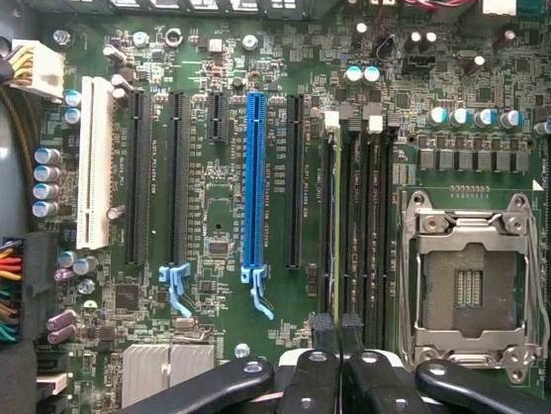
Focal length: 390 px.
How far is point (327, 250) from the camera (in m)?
0.209
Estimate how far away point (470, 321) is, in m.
0.210
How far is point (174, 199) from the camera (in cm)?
20.6
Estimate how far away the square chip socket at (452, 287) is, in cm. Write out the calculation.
Real size ≈ 7.8 cm
Edge pixels: (399, 287), (540, 287)
Size in pixels = 540 − 399 = 141 px
Depth = focal length × real size ÷ size in pixels = 390 × 7.8 ÷ 141 = 21.6 cm
